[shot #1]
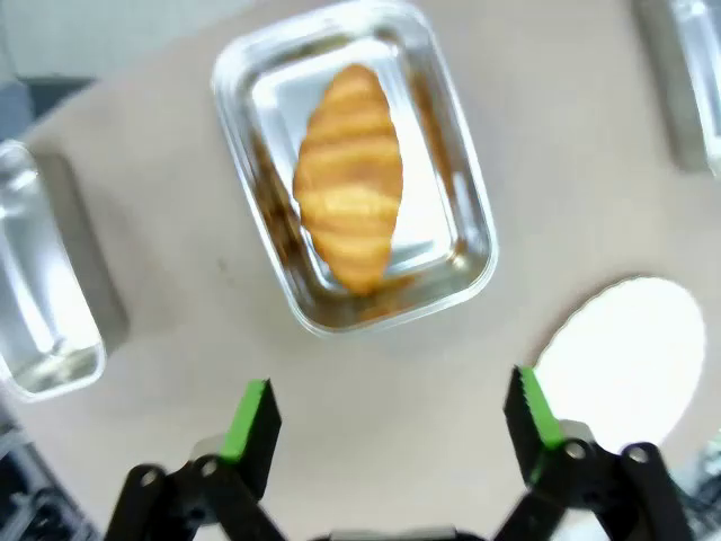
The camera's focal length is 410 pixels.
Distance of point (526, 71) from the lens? 25.6cm
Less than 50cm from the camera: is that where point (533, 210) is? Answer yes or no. yes
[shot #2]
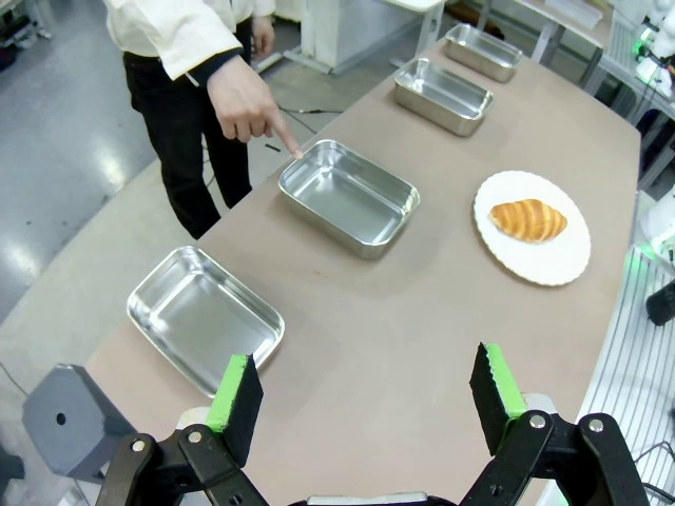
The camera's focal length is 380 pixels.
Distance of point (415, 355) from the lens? 47.7cm
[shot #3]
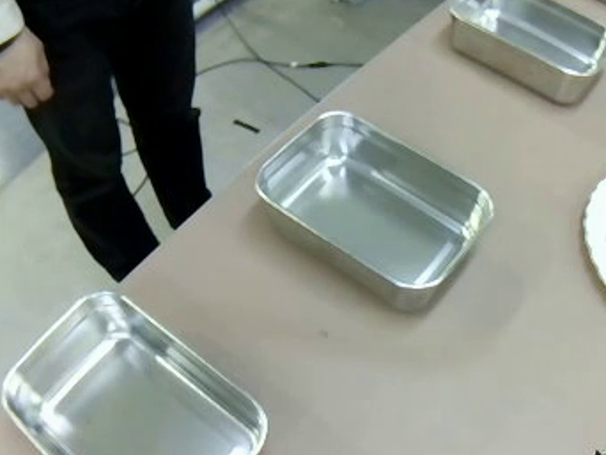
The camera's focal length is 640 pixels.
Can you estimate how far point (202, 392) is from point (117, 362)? 8.0cm
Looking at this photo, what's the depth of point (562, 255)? 56.3cm
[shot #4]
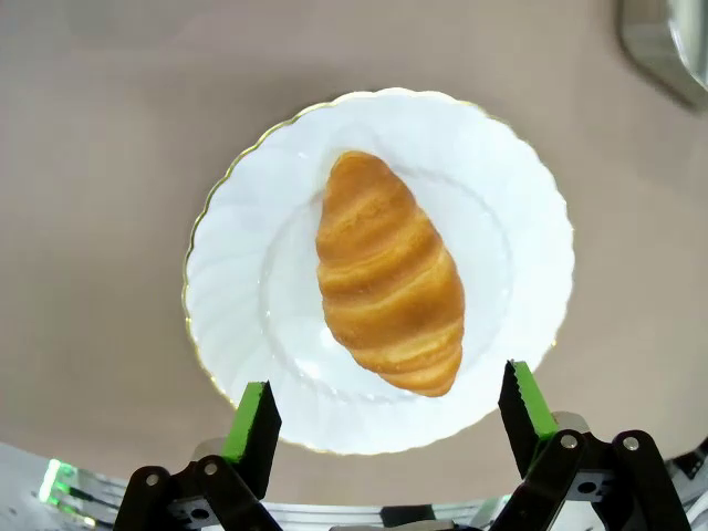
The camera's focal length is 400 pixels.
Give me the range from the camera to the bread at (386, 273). 17.4cm
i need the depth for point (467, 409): 25.7cm
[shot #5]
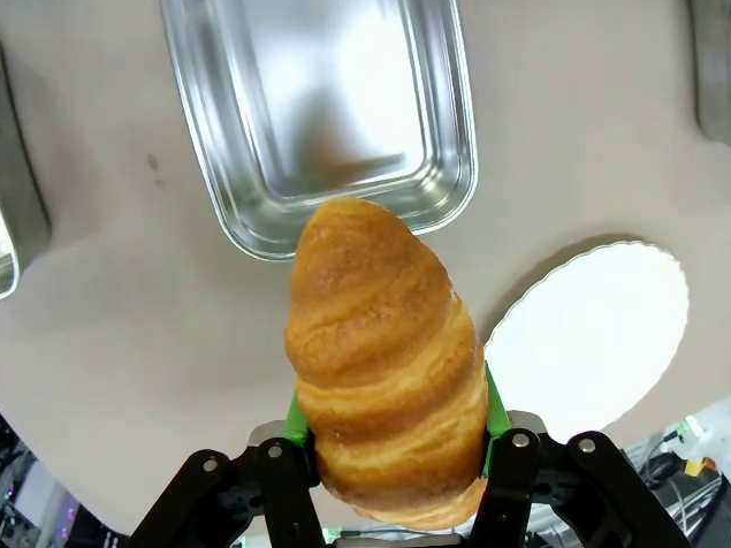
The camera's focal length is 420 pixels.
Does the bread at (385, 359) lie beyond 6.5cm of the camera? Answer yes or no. yes
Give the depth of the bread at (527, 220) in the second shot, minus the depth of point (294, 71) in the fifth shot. 33.8cm
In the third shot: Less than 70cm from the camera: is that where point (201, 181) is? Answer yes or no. no
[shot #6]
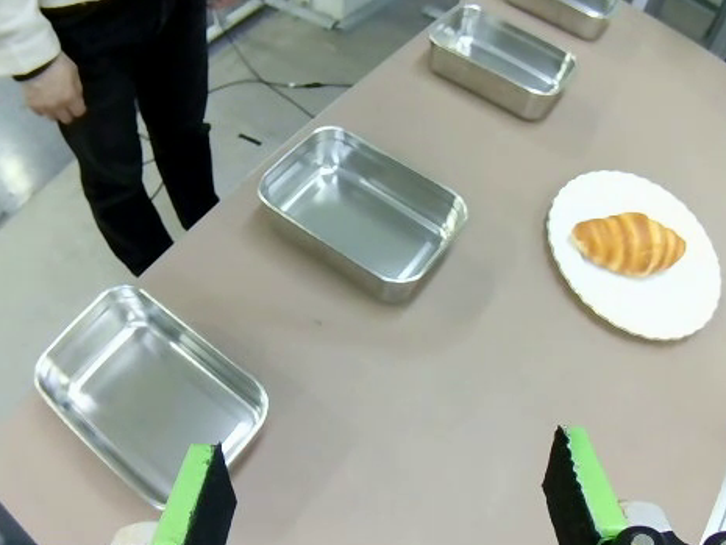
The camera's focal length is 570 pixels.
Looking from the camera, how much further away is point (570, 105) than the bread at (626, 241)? 16.8cm
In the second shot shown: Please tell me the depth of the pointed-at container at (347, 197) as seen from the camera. 58.6cm
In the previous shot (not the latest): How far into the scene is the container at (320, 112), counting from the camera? 22.3cm
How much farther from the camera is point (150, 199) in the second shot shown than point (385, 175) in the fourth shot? 148.8cm
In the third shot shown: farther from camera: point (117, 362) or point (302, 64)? point (302, 64)
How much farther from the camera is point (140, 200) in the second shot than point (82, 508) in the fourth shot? 127.1cm
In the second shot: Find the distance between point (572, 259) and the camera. 55.1cm
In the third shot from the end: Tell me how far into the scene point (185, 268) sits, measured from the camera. 19.1cm
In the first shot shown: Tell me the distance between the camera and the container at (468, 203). 25.1cm
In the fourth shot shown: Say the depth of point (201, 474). 8.9cm
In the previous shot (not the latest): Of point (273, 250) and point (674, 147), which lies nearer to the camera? point (273, 250)
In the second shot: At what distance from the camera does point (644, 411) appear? 57.3cm
